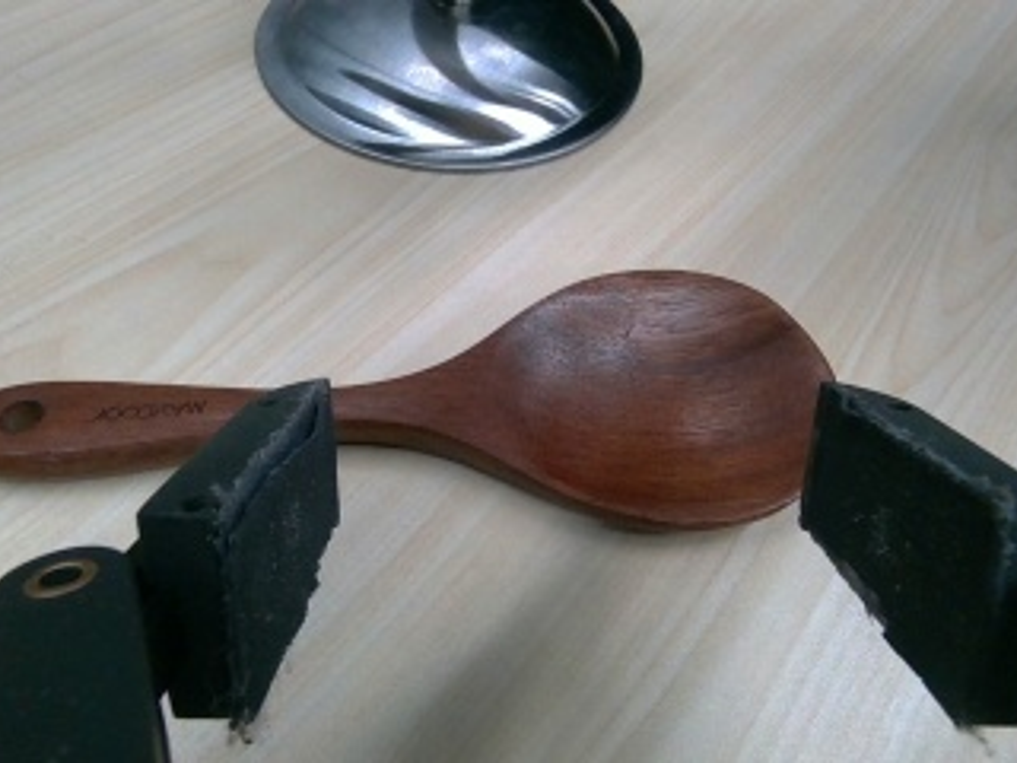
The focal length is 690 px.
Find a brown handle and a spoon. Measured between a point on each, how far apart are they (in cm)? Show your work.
Brown handle: at (49, 427), depth ≈ 16.1 cm
Spoon: at (630, 402), depth ≈ 18.6 cm
Offset in the image plane ≈ 14.1 cm
Depth offset = 18.6 − 16.1 = 2.5 cm
Distance = √(offset in the image plane² + depth offset²) = √(14.1² + 2.5²) = 14.3 cm
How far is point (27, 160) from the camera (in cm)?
22.1
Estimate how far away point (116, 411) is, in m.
0.164
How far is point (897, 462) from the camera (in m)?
0.081
